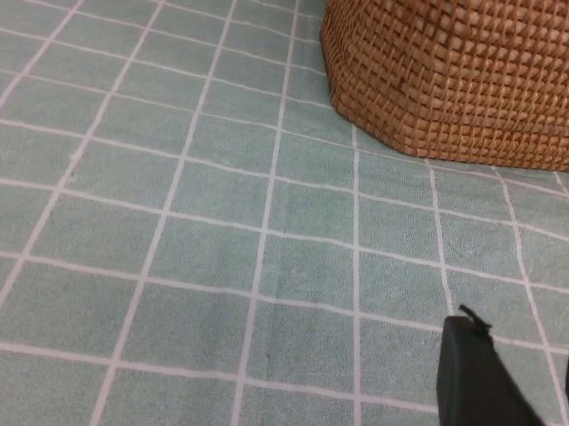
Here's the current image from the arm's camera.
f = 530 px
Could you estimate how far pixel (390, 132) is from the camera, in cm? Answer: 32.1 cm
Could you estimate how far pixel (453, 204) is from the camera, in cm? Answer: 30.4 cm
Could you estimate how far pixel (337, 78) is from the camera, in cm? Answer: 33.7 cm
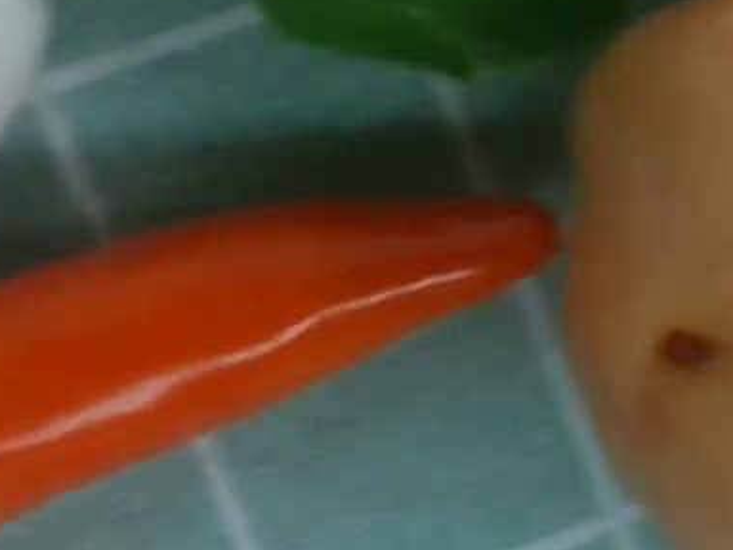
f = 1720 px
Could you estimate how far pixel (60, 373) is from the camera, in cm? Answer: 21.1 cm
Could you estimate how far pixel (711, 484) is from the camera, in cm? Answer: 17.4 cm
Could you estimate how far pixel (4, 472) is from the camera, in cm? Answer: 21.1 cm
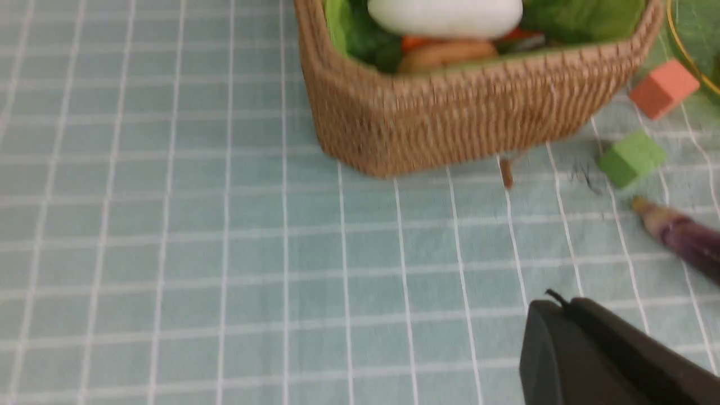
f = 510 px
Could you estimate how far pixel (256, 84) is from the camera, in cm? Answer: 46.2 cm
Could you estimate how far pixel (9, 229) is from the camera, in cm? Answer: 39.8 cm
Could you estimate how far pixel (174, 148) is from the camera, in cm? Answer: 43.3 cm
